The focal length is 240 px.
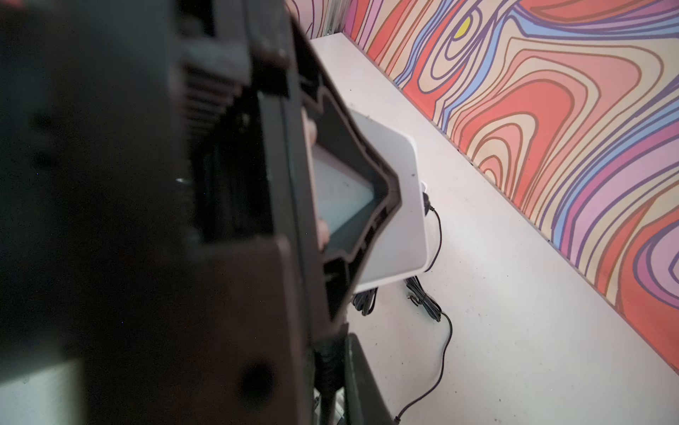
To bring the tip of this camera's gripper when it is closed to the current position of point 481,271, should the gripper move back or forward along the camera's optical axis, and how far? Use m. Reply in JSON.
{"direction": "forward", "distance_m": 0.268}

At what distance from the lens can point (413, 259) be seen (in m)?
0.114

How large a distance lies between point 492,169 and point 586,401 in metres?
0.353

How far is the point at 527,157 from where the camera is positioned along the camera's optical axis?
42.6cm

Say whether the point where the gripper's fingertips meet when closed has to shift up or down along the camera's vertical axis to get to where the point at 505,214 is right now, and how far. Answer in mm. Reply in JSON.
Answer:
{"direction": "up", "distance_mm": 45}

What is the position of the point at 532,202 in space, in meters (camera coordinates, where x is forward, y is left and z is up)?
(0.449, -0.392, 0.016)

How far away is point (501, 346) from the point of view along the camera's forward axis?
318 mm

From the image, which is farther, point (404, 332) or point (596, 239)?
point (596, 239)

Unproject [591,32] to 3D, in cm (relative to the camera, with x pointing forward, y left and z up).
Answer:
(31.9, -35.7, 22.4)

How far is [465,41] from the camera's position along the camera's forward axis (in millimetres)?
420

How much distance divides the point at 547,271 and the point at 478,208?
14.4cm

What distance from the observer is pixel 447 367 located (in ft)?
0.945

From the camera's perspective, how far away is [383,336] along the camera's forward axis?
0.285 meters

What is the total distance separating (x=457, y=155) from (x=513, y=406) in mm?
372

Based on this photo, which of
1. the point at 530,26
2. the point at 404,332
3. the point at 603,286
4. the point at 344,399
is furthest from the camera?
the point at 603,286

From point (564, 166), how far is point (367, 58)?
17.21 inches

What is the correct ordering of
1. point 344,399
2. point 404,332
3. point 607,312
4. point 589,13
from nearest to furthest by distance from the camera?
1. point 344,399
2. point 404,332
3. point 589,13
4. point 607,312

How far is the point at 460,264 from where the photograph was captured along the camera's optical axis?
0.358 meters

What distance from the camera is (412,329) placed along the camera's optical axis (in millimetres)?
298

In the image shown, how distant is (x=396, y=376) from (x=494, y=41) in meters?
0.498

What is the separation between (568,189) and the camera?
0.404 m

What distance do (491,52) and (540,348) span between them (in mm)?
436

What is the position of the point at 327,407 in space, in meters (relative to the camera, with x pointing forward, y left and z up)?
(0.062, -0.001, -0.048)

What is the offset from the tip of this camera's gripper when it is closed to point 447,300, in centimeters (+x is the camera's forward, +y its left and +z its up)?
(23.3, -17.0, -6.4)

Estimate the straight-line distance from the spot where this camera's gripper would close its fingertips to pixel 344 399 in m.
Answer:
0.032

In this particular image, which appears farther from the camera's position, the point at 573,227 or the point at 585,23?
the point at 573,227
